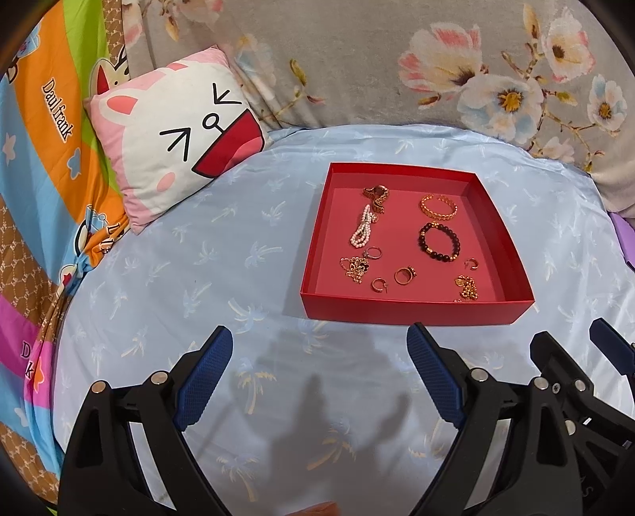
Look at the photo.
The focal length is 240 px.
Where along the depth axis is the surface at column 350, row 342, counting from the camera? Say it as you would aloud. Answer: nine inches
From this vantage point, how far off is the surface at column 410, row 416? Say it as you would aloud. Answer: seven inches
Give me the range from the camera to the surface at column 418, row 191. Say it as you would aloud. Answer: fifteen inches
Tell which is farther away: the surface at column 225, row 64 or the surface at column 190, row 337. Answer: the surface at column 225, row 64
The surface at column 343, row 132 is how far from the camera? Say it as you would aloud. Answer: nineteen inches
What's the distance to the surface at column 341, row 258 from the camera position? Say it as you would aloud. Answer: twelve inches
